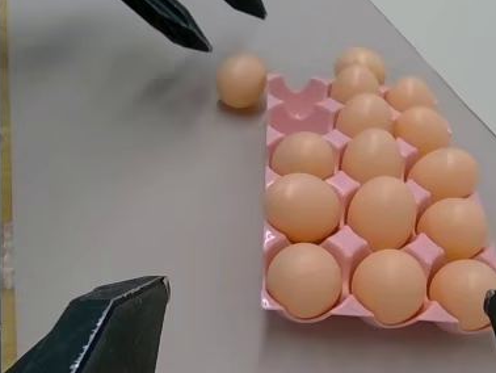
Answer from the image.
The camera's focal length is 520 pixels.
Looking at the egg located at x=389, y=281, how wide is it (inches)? 1.5 in
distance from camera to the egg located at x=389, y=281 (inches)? 10.3 in
